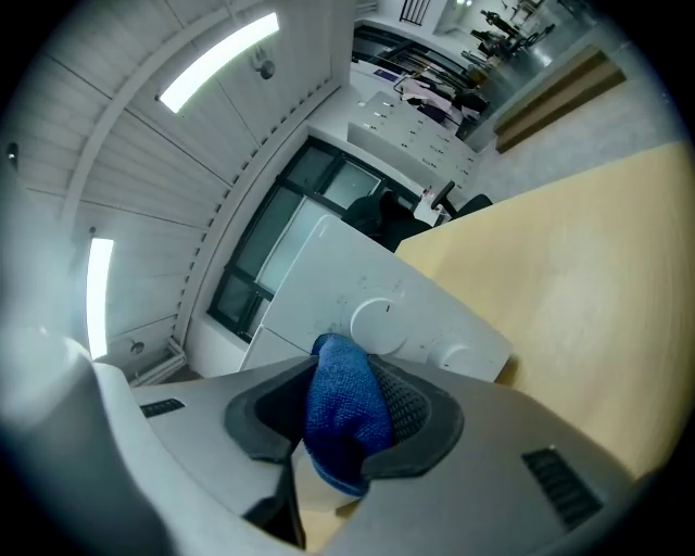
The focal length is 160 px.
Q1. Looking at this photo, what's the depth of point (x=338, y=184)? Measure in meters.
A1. 2.5 m.

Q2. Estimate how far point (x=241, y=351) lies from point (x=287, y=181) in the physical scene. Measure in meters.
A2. 2.9 m.

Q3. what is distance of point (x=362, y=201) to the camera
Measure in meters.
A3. 1.1 m.

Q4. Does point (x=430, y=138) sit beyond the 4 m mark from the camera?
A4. No.

